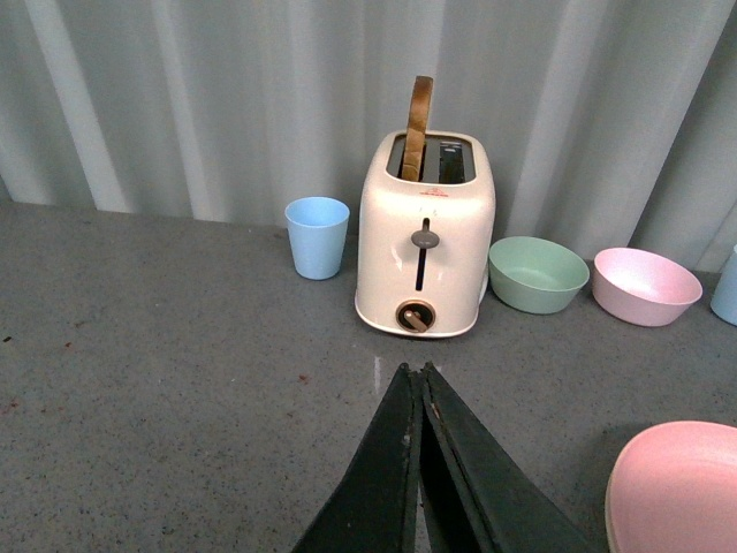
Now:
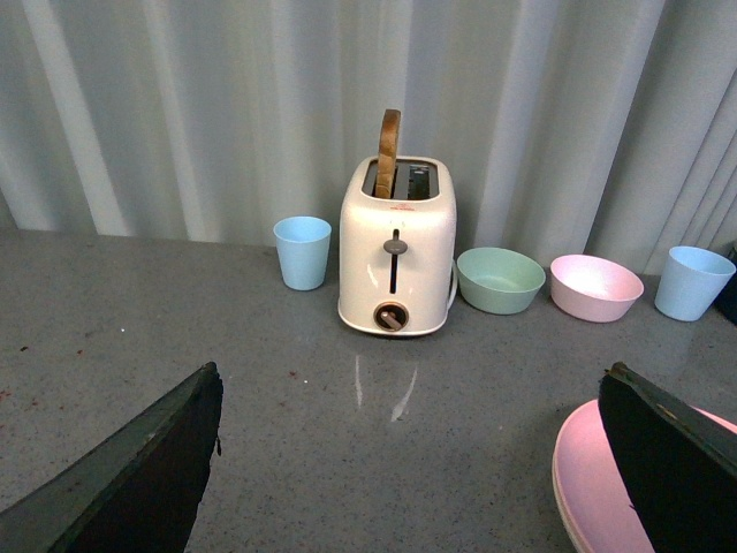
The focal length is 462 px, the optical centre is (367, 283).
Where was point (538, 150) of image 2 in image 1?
[585, 128]
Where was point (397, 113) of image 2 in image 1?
[430, 81]
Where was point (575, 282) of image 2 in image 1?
[622, 281]
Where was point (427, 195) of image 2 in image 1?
[461, 178]
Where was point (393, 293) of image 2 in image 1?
[419, 290]
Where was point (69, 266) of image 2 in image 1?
[64, 245]
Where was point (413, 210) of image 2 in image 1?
[446, 196]
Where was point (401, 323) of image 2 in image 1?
[426, 323]
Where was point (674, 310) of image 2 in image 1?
[733, 314]
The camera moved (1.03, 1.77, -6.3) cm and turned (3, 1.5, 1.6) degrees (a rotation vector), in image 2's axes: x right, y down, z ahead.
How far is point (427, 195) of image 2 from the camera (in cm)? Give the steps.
Match in image 1: (461, 178)
Lens distortion: small
Corrected for the turn = (461, 178) rotated by (-3, -1.5, -1.6) degrees = (445, 201)
Parallax in x = 445 - 427 = 18 px
Pixels from centre = 445 - 367 = 78 px
Depth = (focal length · move right - pixels from centre · move ahead) / parallax = (462 · 1.03 - 78 · (-6.3)) / 18 = (475.86 - (-491.4)) / 18 = 967.26 / 18 = 53.7 cm
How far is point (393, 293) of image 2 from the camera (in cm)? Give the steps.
Match in image 1: (419, 290)
Lens distortion: small
Corrected for the turn = (419, 290) rotated by (-3, -1.5, -1.6) degrees = (407, 313)
Parallax in y = 313 - 293 = 20 px
Pixels from centre = 313 - 283 = 30 px
Depth = (focal length · move down - pixels from centre · move ahead) / parallax = (462 · 1.77 - 30 · (-6.3)) / 20 = (817.74 - (-189)) / 20 = 1006.74 / 20 = 50.3 cm
